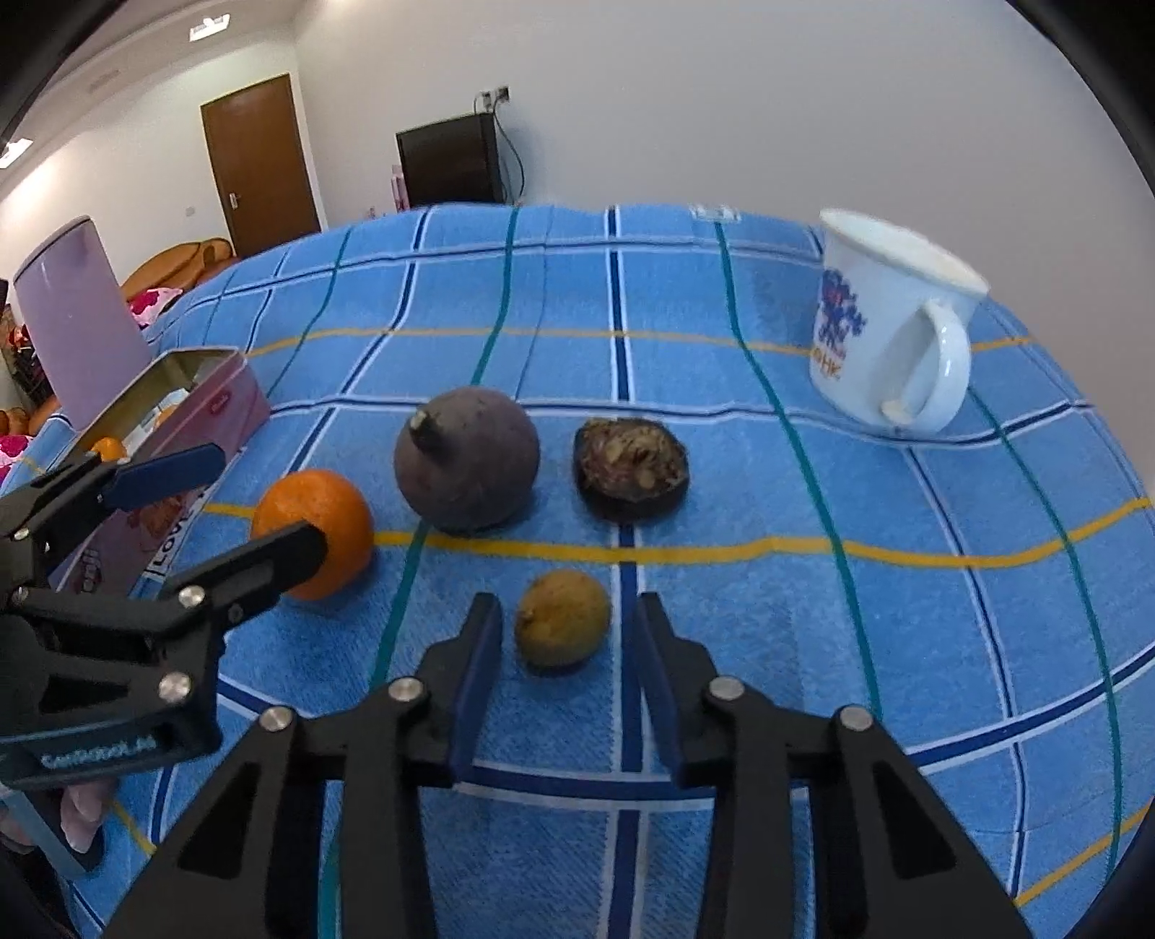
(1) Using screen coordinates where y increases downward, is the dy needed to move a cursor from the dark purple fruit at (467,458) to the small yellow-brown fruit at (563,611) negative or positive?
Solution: positive
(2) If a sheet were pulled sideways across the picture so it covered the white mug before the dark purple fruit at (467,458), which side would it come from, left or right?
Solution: right
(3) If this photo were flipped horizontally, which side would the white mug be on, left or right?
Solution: left
